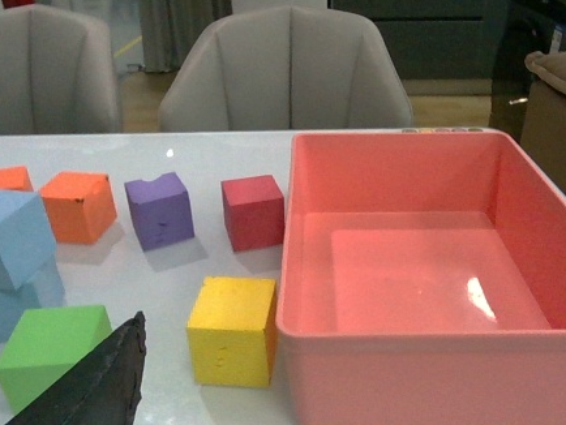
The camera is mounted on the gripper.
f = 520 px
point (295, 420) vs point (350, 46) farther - point (350, 46)
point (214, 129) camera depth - 104.5 cm
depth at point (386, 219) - 62.0 cm
